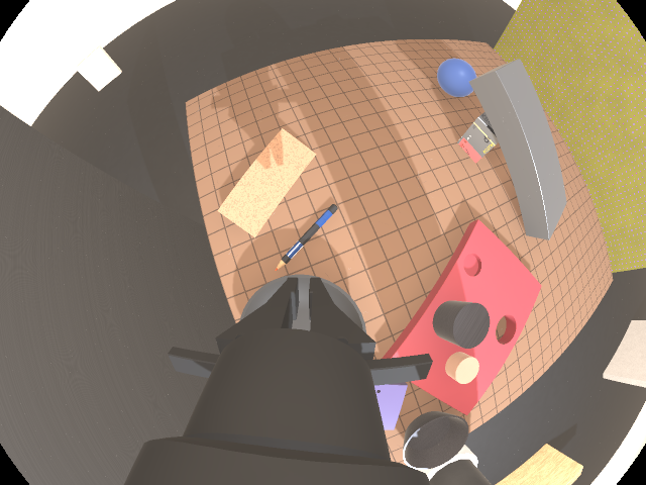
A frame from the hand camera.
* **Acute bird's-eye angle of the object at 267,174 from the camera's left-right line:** 57°
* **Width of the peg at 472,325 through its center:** 4 cm
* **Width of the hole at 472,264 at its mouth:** 3 cm
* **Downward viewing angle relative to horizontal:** 80°
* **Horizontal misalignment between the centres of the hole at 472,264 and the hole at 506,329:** 10 cm
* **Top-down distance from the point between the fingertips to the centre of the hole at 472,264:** 18 cm
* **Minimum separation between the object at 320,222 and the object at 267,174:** 4 cm
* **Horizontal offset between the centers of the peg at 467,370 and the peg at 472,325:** 6 cm
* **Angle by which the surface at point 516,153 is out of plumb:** 0°
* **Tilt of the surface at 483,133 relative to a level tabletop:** 89°
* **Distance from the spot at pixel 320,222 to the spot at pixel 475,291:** 20 cm
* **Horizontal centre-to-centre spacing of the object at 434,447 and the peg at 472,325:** 16 cm
